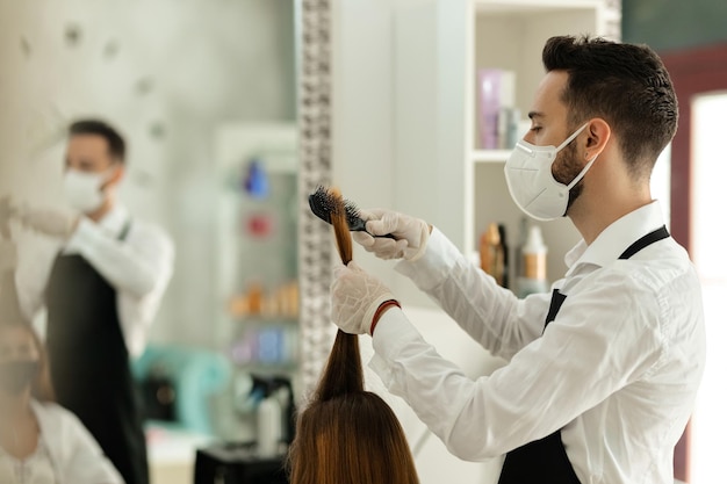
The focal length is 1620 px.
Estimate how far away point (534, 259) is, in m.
3.62
